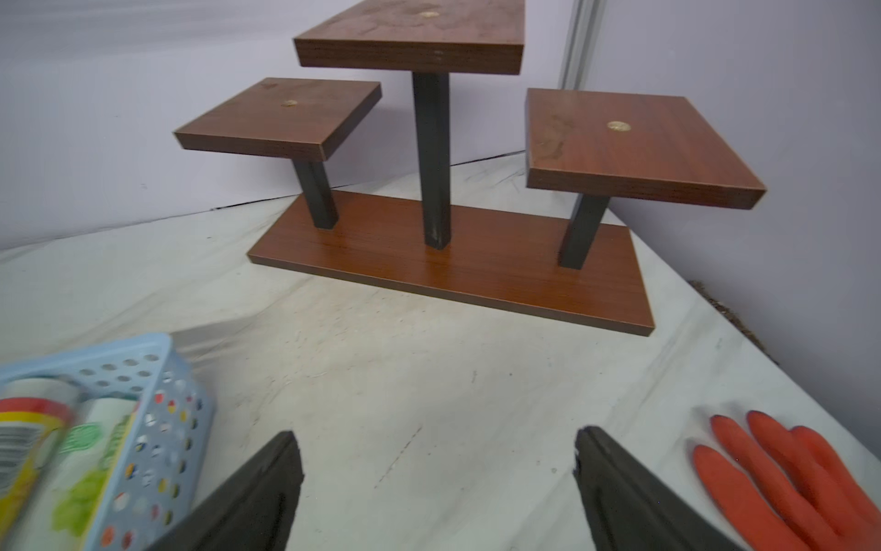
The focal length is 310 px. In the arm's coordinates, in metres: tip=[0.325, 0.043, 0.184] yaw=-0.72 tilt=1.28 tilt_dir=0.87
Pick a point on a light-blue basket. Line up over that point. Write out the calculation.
Light-blue basket: at (133, 368)
Where the gripper would land: (450, 544)
Offset right in the picture: about -0.248 m
Offset up in the picture: about 0.093 m
Picture right, in the arm's axes = (cos(yaw), sin(yaw)) = (cos(-0.72), sin(-0.72)) = (0.752, -0.659)
Picture up, in the arm's axes = (-sin(yaw), cos(yaw)) = (0.659, 0.752)
Move = offset right * picture right + offset up * picture up = -0.248 * (0.752, -0.659) + 0.093 * (0.659, 0.752) = (-0.125, 0.233) m
New position = tip + move = (0.325, 0.043) + (-0.125, 0.233) = (0.200, 0.276) m
Length of the move = sqrt((-0.125)^2 + 0.233^2) = 0.264 m
Lined up already (within 0.02 m)? 0.264 >= 0.02, so no
